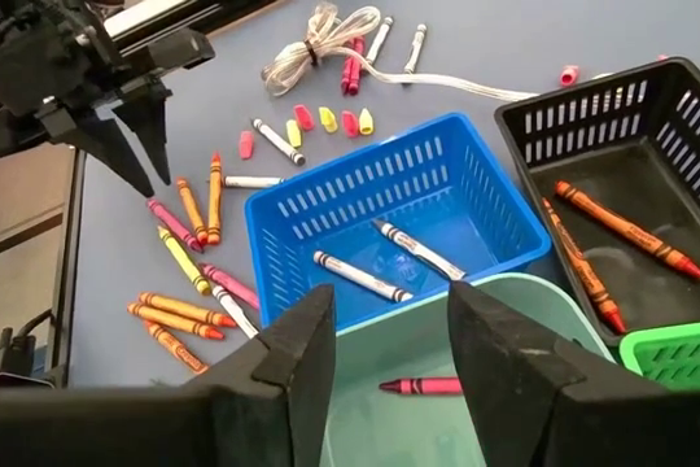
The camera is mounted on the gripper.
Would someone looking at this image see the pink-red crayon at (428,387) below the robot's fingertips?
yes
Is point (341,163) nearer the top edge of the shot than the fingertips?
yes
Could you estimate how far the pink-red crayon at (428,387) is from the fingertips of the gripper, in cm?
14.0
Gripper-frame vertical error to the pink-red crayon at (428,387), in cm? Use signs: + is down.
10.3
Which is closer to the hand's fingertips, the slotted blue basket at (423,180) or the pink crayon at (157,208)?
slotted blue basket
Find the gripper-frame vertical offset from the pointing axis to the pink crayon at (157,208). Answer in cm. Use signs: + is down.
5.5
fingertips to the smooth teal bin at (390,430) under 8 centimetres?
no
